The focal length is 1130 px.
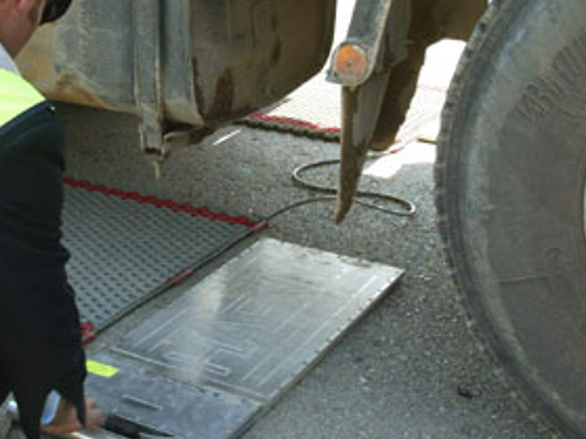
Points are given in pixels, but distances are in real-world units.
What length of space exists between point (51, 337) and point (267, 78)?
1.20 metres

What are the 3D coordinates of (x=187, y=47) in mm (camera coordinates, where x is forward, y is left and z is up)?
(2730, 256, 421)

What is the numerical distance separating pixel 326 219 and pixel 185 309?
788mm

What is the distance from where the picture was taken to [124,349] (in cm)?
295

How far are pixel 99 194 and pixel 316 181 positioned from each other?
773mm

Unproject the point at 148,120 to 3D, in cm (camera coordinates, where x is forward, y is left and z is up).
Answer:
(288, 37, 25)

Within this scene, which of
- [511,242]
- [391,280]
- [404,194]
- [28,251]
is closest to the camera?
[28,251]

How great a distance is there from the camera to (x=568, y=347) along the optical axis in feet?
7.77

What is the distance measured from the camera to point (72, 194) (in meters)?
3.96

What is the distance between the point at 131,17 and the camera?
2781mm

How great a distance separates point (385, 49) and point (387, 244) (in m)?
1.23

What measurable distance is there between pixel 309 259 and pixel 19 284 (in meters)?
1.62

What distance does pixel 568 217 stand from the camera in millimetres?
2306

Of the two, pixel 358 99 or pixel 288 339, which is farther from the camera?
pixel 288 339

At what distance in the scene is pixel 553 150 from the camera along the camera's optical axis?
2.28 m

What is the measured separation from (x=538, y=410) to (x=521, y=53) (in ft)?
2.45

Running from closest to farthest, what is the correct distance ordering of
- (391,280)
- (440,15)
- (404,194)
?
(440,15), (391,280), (404,194)

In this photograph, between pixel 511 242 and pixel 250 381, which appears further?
pixel 250 381

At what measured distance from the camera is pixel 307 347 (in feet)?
9.72

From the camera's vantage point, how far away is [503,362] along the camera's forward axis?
246 centimetres

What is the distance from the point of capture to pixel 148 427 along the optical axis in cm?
260

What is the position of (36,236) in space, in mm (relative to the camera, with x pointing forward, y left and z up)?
(1930, 445, -30)

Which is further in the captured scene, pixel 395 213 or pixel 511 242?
pixel 395 213
